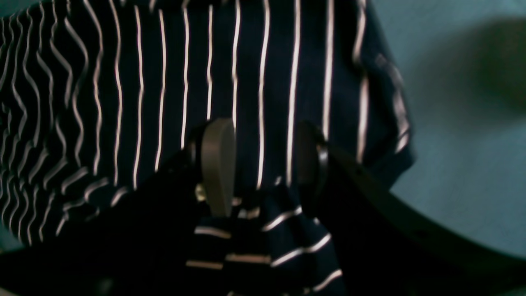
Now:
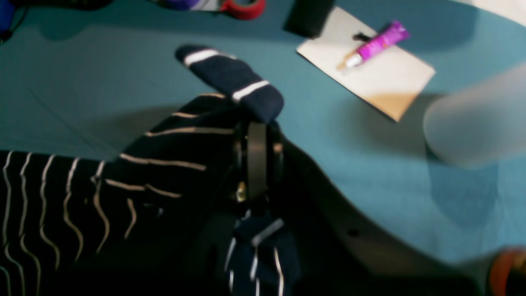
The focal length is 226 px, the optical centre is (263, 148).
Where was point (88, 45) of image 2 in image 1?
out of view
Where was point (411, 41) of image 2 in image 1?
out of view
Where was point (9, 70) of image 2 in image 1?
out of view
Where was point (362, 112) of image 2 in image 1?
out of view
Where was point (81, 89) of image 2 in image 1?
out of view
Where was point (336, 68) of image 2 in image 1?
out of view
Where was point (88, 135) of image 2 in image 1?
out of view
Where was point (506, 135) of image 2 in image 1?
out of view
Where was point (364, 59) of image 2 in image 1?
out of view
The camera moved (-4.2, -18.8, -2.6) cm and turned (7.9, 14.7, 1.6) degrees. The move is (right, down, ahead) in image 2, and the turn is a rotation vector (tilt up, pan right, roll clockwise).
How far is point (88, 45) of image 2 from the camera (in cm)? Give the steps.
Same point in image 1: out of view, so can't triangulate
Depth ~ 27.9 cm
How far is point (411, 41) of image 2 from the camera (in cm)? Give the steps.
Same point in image 1: out of view, so can't triangulate
Depth ~ 27.7 cm
